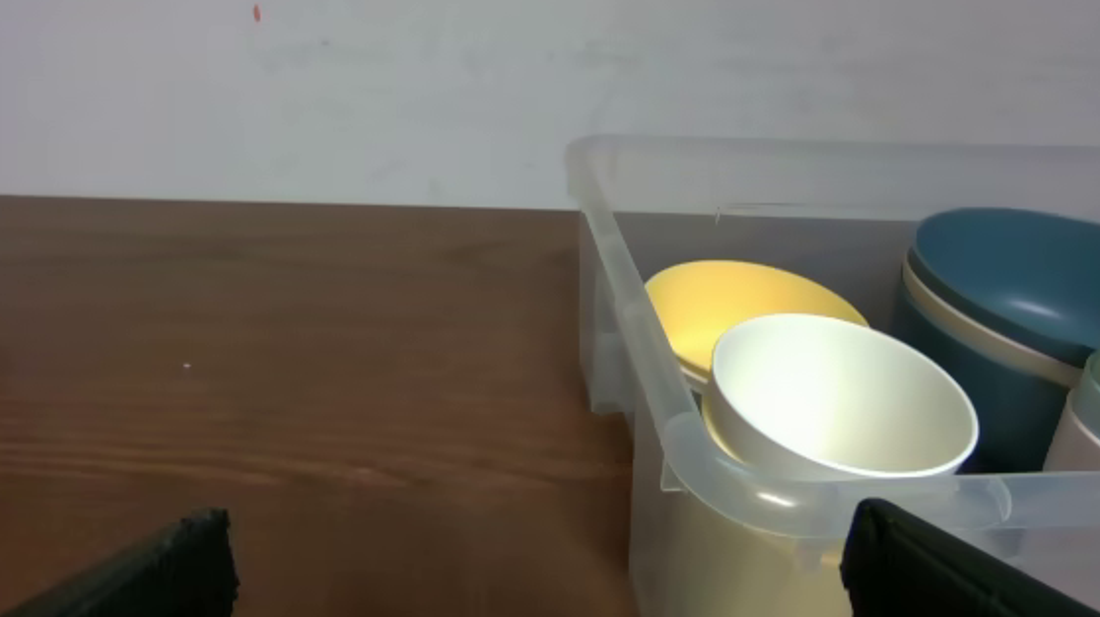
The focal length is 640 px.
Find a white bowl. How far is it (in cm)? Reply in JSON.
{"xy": [834, 405], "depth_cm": 21.4}
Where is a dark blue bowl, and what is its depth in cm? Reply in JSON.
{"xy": [1037, 273], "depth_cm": 38.7}
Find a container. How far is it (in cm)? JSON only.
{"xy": [805, 207], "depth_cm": 39.8}
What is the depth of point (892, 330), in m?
0.377
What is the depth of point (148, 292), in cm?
46.6
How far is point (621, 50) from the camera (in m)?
0.530
